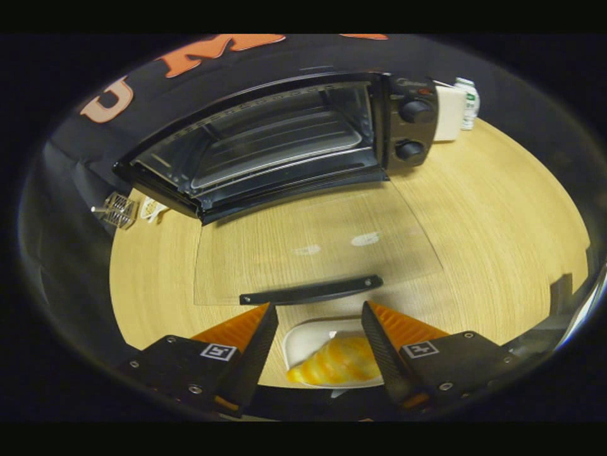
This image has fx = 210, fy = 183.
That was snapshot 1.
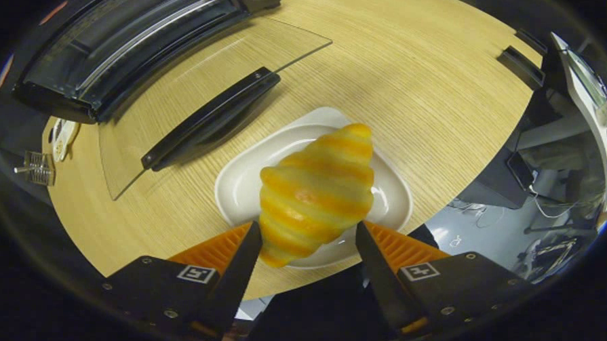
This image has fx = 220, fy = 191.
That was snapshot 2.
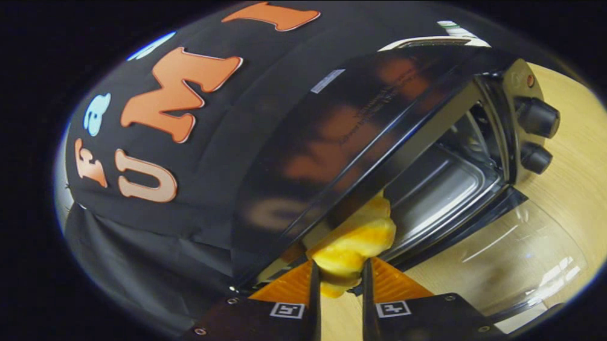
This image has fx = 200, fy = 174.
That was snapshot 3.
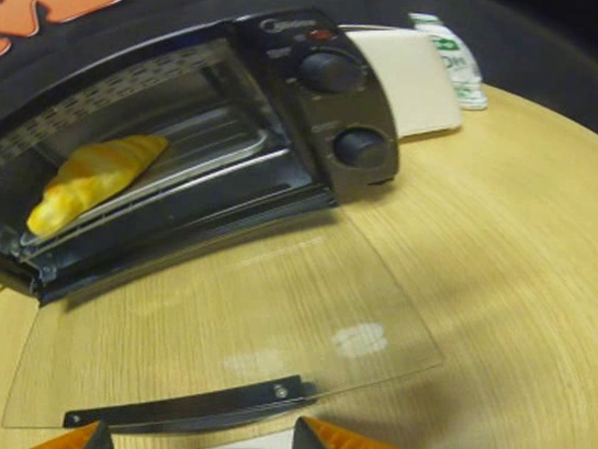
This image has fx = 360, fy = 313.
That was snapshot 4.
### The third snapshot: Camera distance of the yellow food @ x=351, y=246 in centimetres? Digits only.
10.8

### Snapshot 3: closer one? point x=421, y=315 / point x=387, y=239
point x=421, y=315

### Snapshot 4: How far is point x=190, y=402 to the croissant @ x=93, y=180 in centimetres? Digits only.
20.7

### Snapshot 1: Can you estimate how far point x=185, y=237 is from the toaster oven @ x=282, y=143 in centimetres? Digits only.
24.3

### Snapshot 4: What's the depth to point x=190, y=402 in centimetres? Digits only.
16.9

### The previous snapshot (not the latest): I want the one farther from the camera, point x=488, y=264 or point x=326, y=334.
point x=326, y=334

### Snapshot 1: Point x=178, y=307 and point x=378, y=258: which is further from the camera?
point x=178, y=307

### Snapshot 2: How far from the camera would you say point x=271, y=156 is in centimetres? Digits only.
19.5

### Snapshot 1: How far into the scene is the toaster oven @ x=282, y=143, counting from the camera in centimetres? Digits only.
26.3

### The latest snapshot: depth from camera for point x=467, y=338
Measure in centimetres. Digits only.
18.3

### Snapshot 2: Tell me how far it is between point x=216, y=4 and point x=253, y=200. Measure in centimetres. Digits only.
27.6

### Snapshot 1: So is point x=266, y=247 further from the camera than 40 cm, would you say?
Nope

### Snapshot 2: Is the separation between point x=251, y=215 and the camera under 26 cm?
Yep

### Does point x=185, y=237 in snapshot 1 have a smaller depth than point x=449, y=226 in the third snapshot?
Nope

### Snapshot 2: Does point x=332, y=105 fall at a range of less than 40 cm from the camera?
Yep

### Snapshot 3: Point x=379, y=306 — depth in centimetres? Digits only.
5.8

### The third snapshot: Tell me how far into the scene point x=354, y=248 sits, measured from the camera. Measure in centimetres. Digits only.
10.8

